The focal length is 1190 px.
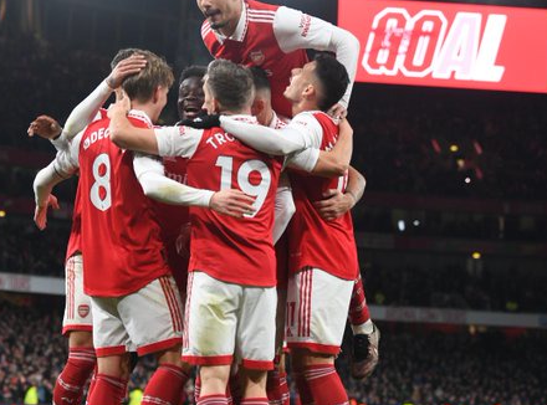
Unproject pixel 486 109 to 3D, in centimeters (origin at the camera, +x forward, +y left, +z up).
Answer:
(5239, -932, 405)

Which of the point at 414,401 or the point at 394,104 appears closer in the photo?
the point at 414,401

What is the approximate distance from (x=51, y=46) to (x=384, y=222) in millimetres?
15165

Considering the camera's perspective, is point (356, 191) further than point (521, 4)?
No

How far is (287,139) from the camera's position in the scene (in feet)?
22.9

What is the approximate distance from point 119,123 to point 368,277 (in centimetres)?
4062

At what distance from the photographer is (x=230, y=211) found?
6.72 meters

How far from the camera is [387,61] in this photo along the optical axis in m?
36.7

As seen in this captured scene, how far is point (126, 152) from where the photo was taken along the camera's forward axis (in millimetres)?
7164

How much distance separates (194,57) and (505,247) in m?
17.0

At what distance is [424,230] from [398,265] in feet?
6.42

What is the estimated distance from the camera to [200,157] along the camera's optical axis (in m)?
6.93

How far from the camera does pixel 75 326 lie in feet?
25.9

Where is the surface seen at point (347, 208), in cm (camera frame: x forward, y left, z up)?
(763, -47, -4)

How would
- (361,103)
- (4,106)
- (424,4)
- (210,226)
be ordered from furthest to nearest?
(361,103)
(4,106)
(424,4)
(210,226)

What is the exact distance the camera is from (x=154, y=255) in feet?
23.3

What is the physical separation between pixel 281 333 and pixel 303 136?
1350 mm

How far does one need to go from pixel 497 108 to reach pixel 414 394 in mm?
16738

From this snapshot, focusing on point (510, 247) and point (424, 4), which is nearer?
point (424, 4)

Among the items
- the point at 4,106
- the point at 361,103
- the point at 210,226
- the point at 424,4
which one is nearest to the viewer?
the point at 210,226

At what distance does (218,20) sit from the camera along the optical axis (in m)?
8.17

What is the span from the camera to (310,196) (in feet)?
24.9

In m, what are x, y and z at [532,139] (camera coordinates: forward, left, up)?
(50.69, -10.95, 2.65)
